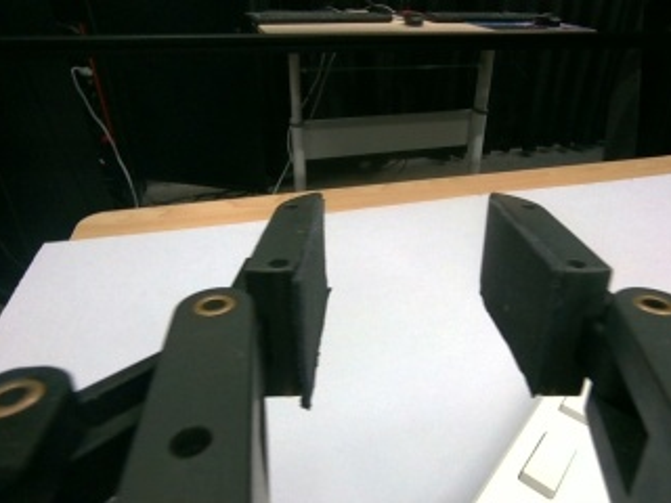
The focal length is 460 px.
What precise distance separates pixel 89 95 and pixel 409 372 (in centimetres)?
201.7

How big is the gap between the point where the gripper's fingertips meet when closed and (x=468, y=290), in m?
0.24

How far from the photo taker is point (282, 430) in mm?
233

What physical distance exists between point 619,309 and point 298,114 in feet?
5.74

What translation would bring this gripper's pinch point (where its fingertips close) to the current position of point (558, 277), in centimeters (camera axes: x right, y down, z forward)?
(2.0, 0.3, -3.4)

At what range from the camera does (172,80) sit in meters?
1.90

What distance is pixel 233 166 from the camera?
6.720 ft

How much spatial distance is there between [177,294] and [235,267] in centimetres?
5.0

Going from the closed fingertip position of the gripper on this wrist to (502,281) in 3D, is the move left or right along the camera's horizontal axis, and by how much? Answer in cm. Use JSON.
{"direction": "right", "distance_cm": 1.9}

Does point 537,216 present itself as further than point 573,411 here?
No

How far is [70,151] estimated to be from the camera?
1454 mm

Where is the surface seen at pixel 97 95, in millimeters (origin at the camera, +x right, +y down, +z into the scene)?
(-933, -617, 1871)

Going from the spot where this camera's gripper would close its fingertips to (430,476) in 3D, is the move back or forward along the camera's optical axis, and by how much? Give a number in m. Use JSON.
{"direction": "forward", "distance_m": 0.097}

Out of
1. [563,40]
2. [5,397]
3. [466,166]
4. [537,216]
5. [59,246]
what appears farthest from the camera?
[466,166]

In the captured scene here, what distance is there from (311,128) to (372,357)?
166.7 cm

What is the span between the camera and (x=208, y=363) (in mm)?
64

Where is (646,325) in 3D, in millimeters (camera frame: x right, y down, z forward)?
(47, 11, 65)

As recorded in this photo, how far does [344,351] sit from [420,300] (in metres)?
0.07

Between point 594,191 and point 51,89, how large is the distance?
4.850 ft

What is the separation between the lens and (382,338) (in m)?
0.29

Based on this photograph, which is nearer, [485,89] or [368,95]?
[485,89]

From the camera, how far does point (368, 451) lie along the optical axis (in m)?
0.22

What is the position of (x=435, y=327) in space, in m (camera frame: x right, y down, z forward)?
(0.066, 0.051, 0.298)

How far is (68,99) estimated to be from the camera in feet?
4.64

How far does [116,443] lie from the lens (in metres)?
0.07

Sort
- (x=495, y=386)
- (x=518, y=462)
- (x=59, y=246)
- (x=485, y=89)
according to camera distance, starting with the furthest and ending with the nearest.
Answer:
(x=485, y=89), (x=59, y=246), (x=495, y=386), (x=518, y=462)
